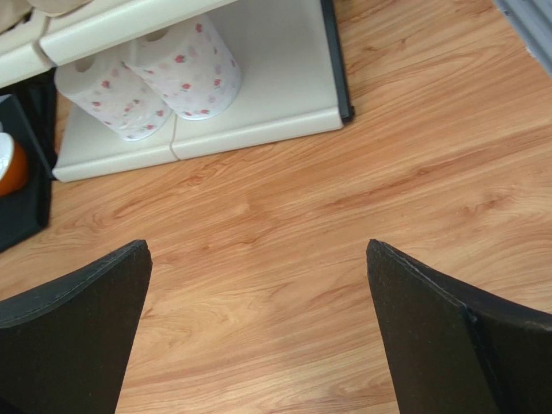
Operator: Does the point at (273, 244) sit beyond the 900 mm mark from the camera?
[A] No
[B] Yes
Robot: A
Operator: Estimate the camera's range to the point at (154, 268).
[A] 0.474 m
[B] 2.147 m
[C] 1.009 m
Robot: A
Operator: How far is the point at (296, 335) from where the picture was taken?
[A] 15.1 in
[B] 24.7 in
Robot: A
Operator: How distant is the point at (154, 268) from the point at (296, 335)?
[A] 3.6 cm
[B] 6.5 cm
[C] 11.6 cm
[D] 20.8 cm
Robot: D
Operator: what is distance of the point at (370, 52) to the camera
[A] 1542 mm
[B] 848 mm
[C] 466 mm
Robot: C
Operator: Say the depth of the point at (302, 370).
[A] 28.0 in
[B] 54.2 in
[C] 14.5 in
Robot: C
